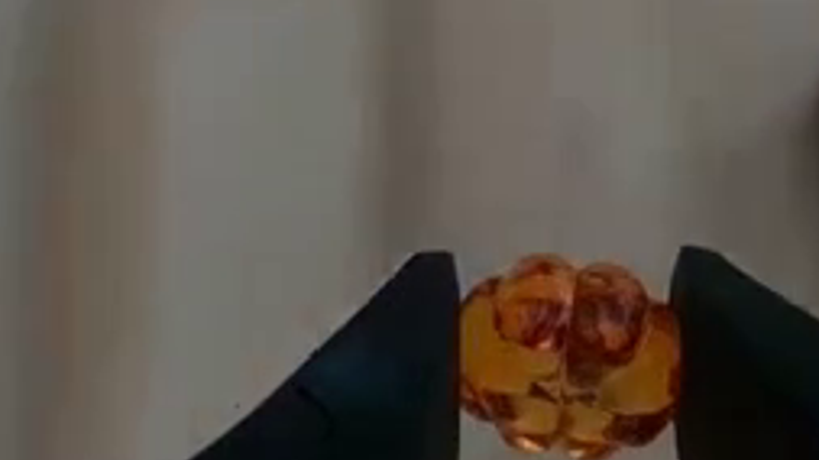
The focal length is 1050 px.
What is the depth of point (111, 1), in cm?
21.9
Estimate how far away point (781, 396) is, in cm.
7.3
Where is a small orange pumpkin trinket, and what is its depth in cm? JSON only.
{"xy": [564, 357], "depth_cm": 10.9}
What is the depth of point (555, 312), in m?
0.11
